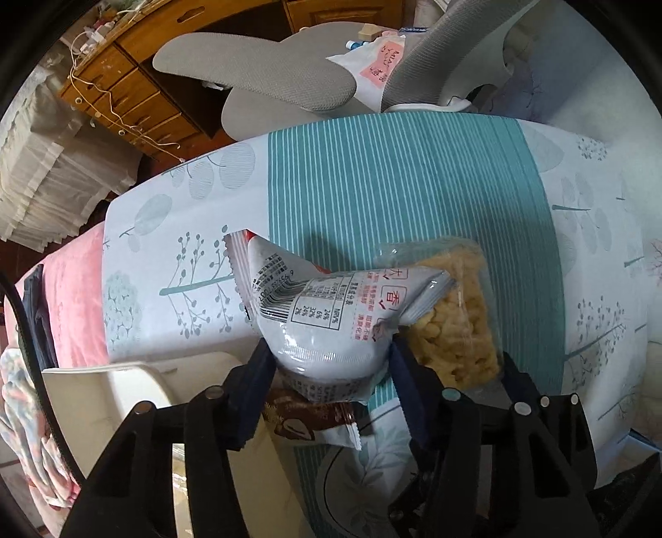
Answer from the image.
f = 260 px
Point to the brown-and-white wrapper. Don't guess: give can't see it if it isn't shown.
=> column 310, row 417
Tell me the distance between the camera and the grey chair at column 256, row 71. Measure in centimeters. Don't guess: give can't see it if it isn't shown.
=> 15.5 centimeters
What distance separates point column 499, row 219 from the grey snack bag at column 331, row 313? Measure in centimeters. Don't guess: give can't see it if it isn't shown.
=> 15.3 centimeters
